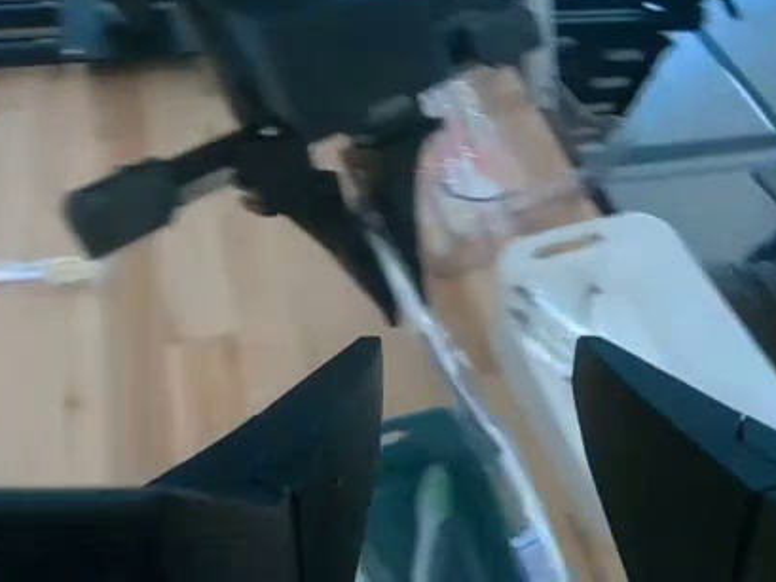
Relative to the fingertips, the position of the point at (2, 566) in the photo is lower.
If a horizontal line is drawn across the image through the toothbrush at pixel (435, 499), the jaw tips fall above it.
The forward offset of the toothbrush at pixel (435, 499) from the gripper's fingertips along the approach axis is 19 cm.
